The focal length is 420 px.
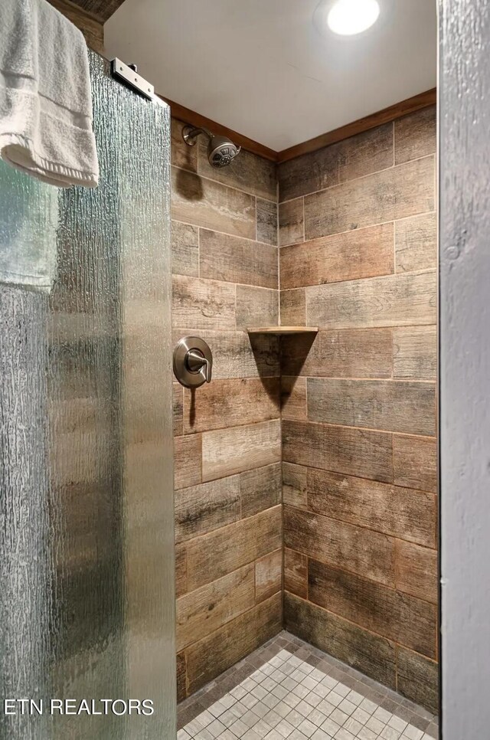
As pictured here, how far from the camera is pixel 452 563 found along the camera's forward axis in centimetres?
26

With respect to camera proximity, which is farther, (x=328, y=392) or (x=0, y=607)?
(x=328, y=392)

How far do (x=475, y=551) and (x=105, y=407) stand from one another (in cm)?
82

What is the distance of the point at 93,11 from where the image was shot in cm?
105

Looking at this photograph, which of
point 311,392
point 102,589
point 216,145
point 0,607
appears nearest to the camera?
point 0,607

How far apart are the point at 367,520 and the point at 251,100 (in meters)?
1.70

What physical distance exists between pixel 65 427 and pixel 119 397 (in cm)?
14

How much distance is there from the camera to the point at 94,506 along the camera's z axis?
3.01 ft

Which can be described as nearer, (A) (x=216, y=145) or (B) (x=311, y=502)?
(A) (x=216, y=145)

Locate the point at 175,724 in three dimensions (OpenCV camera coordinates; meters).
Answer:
(-0.17, 0.88, 1.05)

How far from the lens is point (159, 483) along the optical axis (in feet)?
3.41

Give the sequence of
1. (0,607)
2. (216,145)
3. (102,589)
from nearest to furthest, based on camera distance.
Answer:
(0,607) → (102,589) → (216,145)

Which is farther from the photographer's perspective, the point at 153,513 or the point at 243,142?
the point at 243,142

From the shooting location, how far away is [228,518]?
1.80 meters

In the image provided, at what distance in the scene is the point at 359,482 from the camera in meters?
1.76

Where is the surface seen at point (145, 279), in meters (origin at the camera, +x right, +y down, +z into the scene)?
(-0.24, -0.22, 1.02)

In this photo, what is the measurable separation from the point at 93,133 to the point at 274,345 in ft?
4.36

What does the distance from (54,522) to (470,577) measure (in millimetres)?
808

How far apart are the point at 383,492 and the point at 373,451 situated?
0.53ft

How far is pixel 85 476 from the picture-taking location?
90 cm

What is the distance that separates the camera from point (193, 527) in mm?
1674

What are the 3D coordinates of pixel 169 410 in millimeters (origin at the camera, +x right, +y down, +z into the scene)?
(-191, 104, 1073)

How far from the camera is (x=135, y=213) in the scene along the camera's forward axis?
100 centimetres
